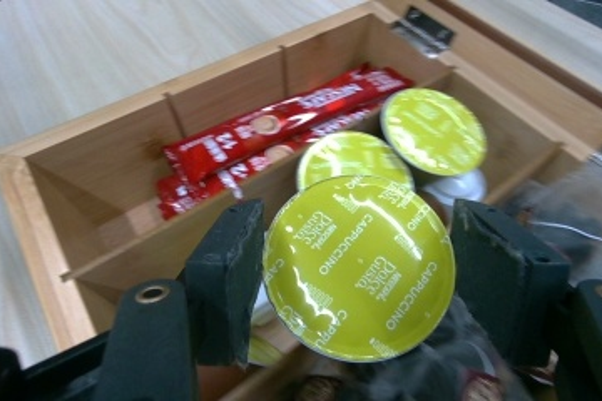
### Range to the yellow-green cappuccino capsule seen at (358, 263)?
91 millimetres.

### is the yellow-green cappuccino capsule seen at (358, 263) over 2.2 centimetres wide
Yes.

